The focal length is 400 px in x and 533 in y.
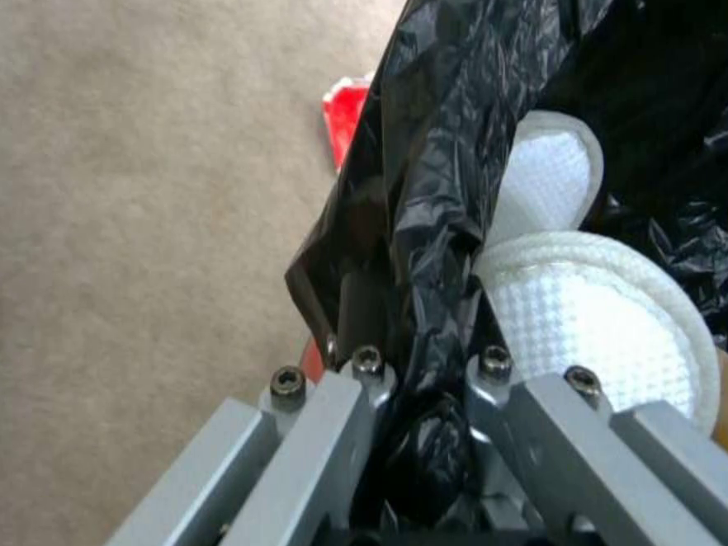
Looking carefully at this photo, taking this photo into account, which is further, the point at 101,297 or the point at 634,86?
the point at 101,297

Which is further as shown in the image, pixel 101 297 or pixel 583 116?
pixel 101 297

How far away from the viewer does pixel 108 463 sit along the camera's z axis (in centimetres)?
36.4

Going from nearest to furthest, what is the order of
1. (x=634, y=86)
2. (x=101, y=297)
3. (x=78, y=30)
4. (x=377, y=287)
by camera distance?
(x=377, y=287)
(x=634, y=86)
(x=101, y=297)
(x=78, y=30)

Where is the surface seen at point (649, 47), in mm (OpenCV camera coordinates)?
(109, -64, 150)

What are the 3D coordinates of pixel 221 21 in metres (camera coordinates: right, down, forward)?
(-0.197, -0.263, 0.556)

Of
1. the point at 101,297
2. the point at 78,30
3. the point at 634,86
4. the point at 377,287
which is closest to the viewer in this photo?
the point at 377,287

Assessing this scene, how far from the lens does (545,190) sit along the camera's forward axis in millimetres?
168

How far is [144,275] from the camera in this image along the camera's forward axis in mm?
420

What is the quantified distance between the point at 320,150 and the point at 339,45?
0.170 meters

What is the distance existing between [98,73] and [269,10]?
0.829 feet

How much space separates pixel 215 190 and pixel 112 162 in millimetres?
106

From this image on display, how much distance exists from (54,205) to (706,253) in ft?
1.688

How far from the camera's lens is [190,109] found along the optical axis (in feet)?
1.630

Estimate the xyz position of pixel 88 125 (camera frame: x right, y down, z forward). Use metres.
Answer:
(-0.297, -0.119, 0.434)

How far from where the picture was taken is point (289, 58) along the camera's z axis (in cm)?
59.7

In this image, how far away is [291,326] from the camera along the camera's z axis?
0.484 meters

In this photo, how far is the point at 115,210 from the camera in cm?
42.4

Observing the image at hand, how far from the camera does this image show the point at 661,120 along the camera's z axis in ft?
0.550

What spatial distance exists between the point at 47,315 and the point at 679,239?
1.574 feet

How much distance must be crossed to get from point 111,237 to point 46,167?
0.079m

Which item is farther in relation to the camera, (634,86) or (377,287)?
(634,86)

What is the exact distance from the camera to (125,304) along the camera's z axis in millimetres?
405
